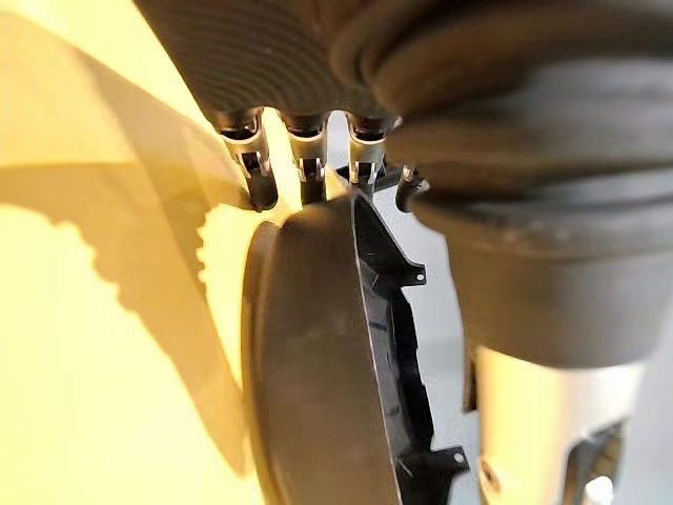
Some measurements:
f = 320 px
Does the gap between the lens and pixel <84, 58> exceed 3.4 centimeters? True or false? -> True
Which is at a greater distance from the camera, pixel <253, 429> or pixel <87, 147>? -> pixel <253, 429>
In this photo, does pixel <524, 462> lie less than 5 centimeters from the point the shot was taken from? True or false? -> False
